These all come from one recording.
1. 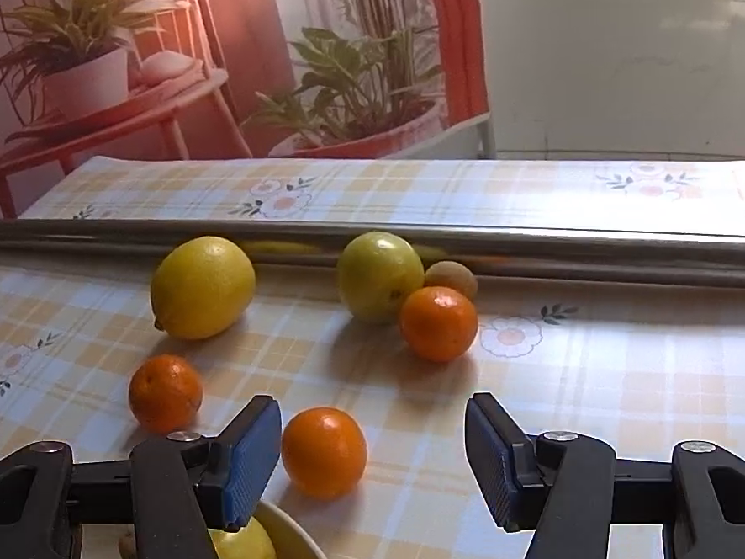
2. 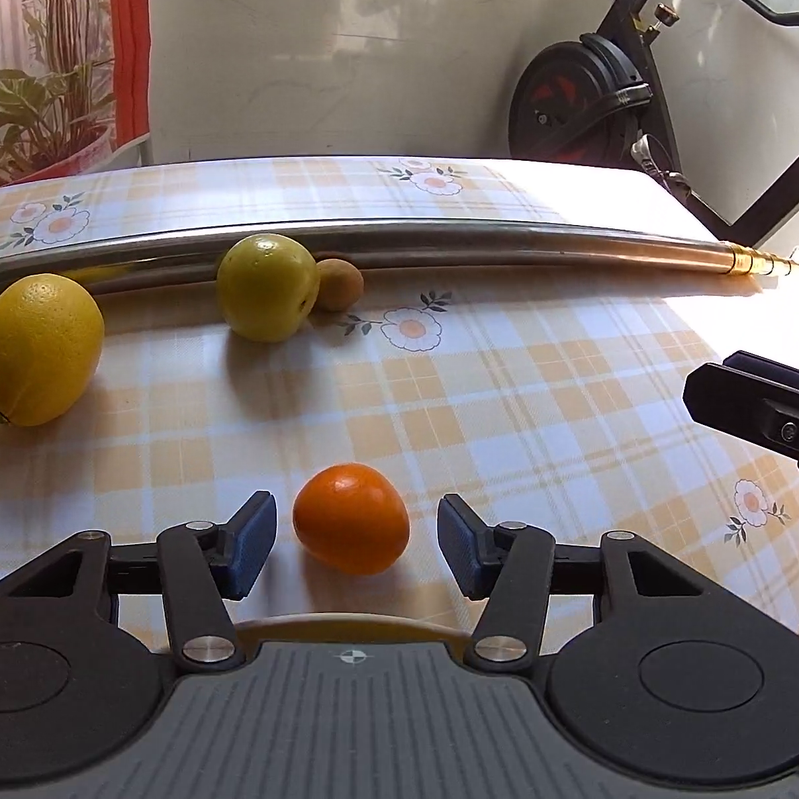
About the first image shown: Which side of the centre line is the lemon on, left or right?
left

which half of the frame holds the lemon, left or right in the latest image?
left

